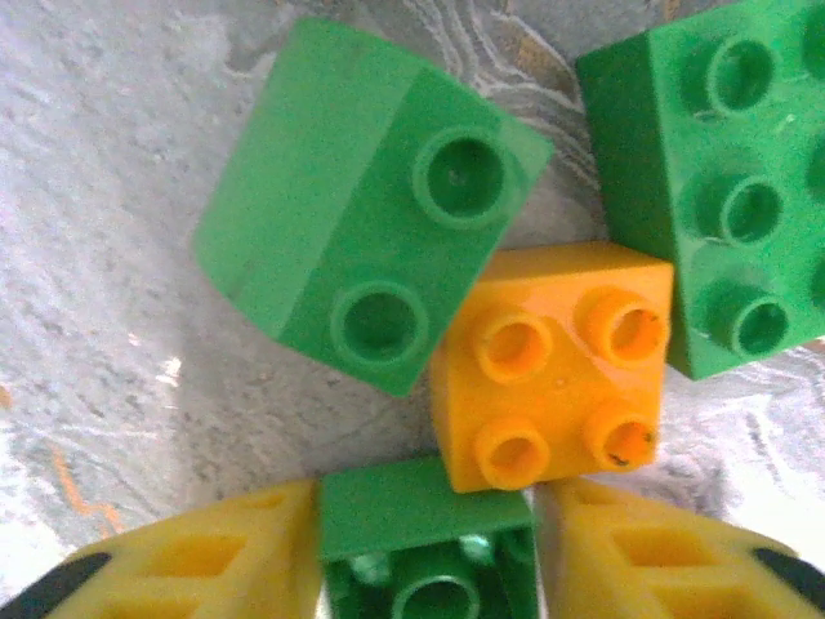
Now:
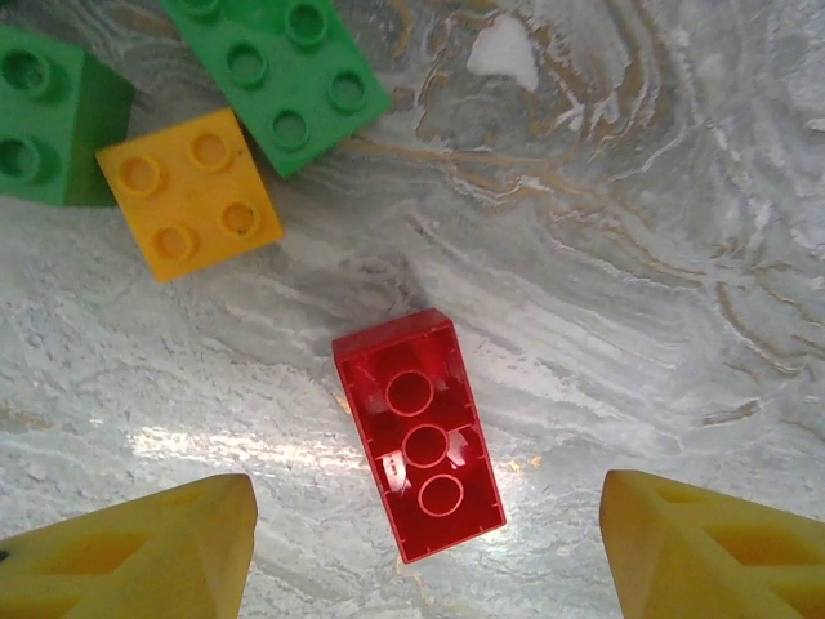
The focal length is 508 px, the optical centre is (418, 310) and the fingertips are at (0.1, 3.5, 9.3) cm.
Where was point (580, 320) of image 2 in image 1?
out of view
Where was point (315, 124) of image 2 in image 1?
[793, 318]
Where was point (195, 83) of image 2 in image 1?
[569, 168]
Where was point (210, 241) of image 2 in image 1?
[568, 466]
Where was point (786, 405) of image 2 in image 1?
out of view
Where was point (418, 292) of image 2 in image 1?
[716, 508]
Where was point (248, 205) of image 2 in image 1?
[647, 427]
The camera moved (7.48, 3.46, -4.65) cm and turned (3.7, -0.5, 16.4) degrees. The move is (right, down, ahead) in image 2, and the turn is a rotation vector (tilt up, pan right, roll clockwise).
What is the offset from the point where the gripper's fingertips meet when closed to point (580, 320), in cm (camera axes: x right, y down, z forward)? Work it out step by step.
Match in image 1: out of view, so can't triangulate
Depth: about 16.4 cm
Right of the camera = (x - centre x) * depth / focal length = (580 - 418) * 16.4 / 508 = 5.2 cm
Down from the camera = (y - centre y) * depth / focal length = (320 - 310) * 16.4 / 508 = 0.3 cm
Offset = (right, down, depth) - fingertips = (5.2, 0.3, 16.4) - (0.1, 3.5, 9.3) = (5.1, -3.2, 7.1) cm
Between the fingers? no
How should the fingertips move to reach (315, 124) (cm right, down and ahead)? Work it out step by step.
Match in image 1: (793, 318)
Lens distortion: small
Corrected for the turn = (793, 318) rotated by (-3.7, 0.5, -16.4) degrees = (790, 243)
Shift in x = 790 - 315 = 475 px
Pixels from centre = 790 - 418 = 372 px
Depth = (focal length * move right - pixels from centre * move ahead) / shift = (508 * 7.48 - 372 * (-4.65)) / 475 = (3799.84 - (-1729.8)) / 475 = 5529.64 / 475 = 11.6 cm
Right of the camera = (x - centre x) * depth / focal length = (315 - 418) * 11.6 / 508 = -2.4 cm
Down from the camera = (y - centre y) * depth / focal length = (124 - 310) * 11.6 / 508 = -4.2 cm
Offset = (right, down, depth) - fingertips = (-2.4, -4.2, 11.6) - (0.1, 3.5, 9.3) = (-2.5, -7.7, 2.3) cm
Between the fingers? no
